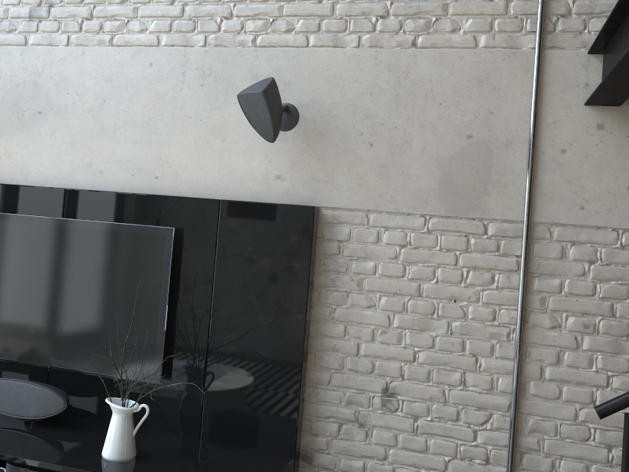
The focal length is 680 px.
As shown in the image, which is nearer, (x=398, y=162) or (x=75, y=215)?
(x=398, y=162)

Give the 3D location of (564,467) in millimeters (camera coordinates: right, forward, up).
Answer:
(1082, 3032, -1001)

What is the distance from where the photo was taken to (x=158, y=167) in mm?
3486

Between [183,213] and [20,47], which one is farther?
[20,47]

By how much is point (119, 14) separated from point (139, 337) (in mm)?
1722

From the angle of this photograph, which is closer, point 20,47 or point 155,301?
point 155,301

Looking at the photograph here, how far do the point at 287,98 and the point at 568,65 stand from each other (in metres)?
1.30

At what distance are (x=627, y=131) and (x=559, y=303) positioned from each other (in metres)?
0.80

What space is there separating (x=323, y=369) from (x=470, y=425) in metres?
0.71

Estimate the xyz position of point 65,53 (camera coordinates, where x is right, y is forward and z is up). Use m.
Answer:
(-1.37, 3.62, 1.01)

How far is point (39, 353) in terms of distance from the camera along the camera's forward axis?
3462 millimetres

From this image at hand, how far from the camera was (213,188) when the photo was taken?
3414 mm

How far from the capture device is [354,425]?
3.25 metres

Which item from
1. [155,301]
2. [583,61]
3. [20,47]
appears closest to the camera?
[583,61]

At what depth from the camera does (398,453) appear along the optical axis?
10.5ft

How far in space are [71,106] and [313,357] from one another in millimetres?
1874

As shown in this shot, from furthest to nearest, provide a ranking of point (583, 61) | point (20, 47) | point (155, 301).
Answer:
point (20, 47)
point (155, 301)
point (583, 61)

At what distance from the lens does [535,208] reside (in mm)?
3058

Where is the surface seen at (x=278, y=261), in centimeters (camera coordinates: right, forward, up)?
(-17, 324, -12)

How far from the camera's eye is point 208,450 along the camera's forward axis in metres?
3.18

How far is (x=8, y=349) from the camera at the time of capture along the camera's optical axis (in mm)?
3504

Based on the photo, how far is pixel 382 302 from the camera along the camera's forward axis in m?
3.22

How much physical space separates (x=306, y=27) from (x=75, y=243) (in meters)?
1.60
